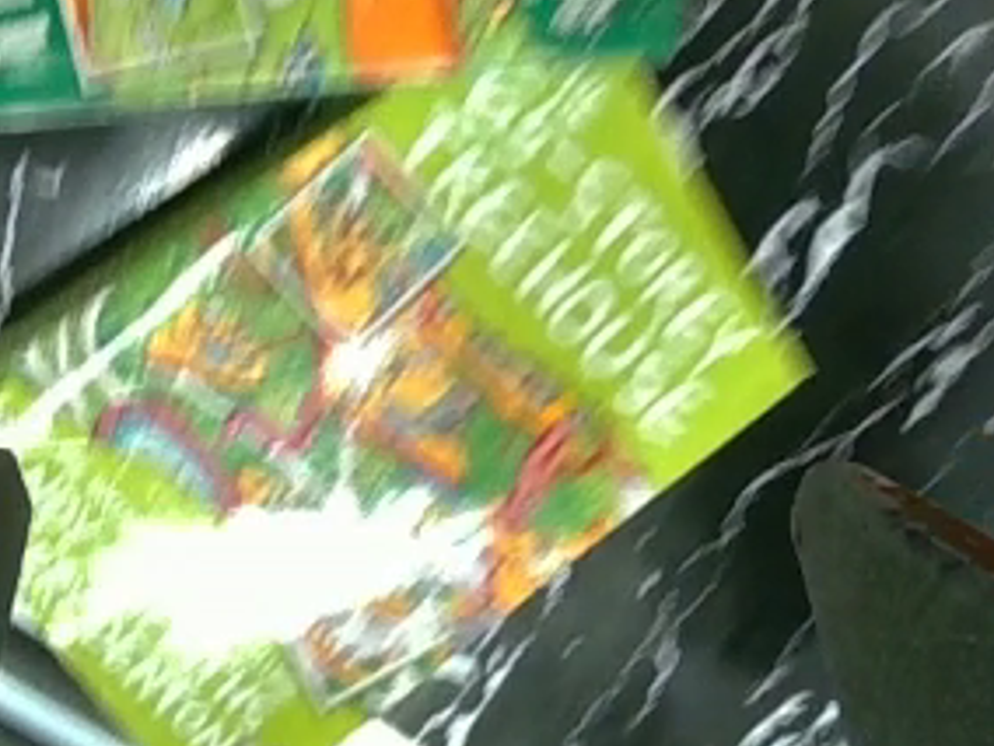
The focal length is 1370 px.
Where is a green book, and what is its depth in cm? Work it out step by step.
Location: (358, 397)
Endpoints: (43, 636), (686, 158)
Size in the image = √((686 − 43)² + (636 − 158)²) = 801 px
Physical size ≈ 19.8 cm
Depth = focal length × physical size / size in the image = 1370 × 19.8 / 801 = 33.9 cm
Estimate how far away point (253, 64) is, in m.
0.292
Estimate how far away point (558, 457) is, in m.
0.355
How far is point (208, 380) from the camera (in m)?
0.323
